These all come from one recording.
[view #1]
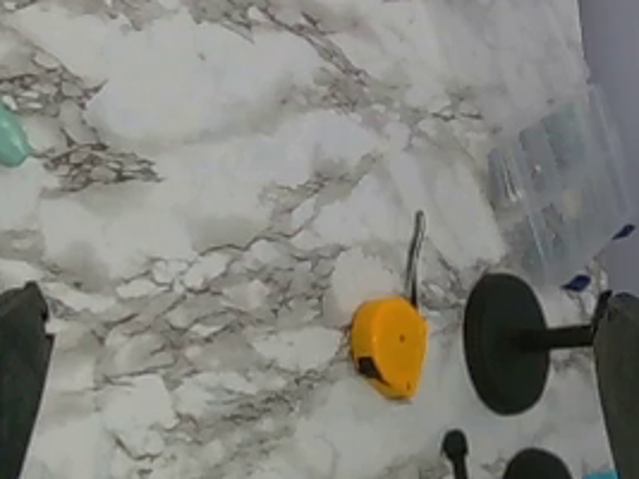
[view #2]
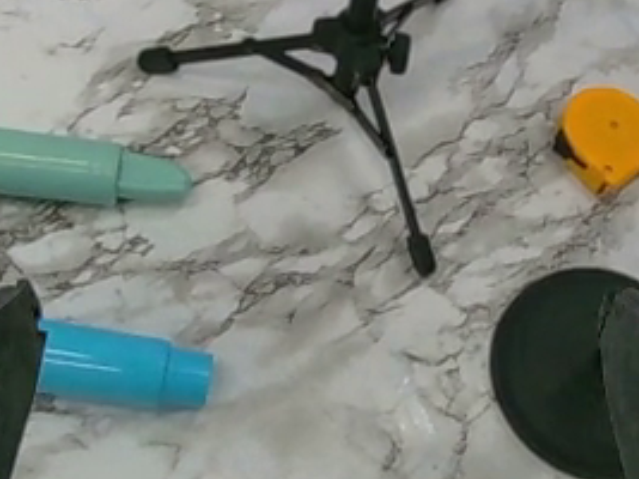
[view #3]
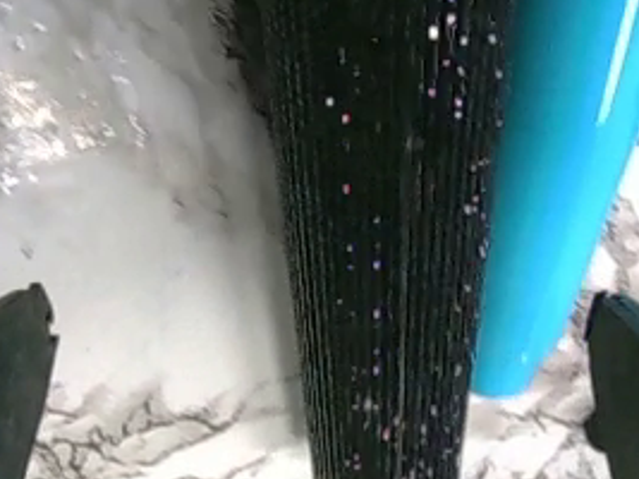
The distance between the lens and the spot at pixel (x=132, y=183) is 6.8 inches.
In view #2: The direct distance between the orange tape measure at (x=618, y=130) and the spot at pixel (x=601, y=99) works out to 0.9 inches.
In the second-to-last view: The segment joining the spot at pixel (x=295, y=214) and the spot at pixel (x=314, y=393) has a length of 3.8 inches.
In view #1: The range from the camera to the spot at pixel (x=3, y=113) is 15.9 inches.
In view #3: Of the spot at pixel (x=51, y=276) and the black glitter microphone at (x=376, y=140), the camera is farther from the spot at pixel (x=51, y=276).
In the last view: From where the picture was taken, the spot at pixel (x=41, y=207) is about 6.6 inches away.
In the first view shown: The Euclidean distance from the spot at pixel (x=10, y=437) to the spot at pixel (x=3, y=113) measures 11.5 inches.
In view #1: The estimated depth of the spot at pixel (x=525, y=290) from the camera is 29.5 inches.
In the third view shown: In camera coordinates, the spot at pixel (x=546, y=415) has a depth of 12.9 inches.
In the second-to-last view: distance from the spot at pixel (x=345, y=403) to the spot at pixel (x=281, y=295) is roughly 2.5 inches
